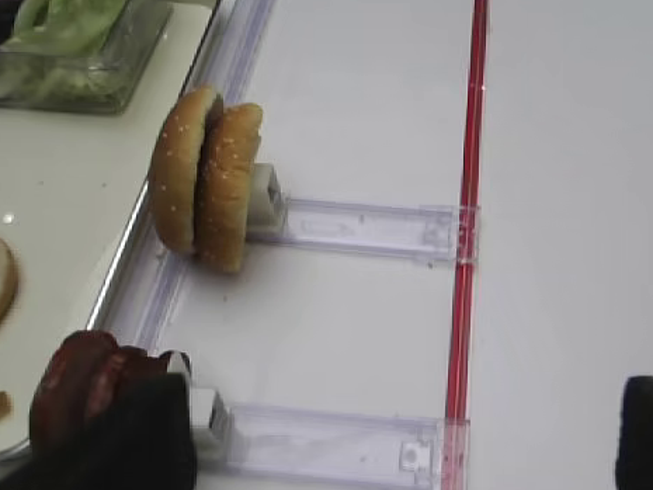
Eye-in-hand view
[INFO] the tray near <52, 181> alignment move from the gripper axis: left: 213 mm, down: 48 mm
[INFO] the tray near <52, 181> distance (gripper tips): 374 mm
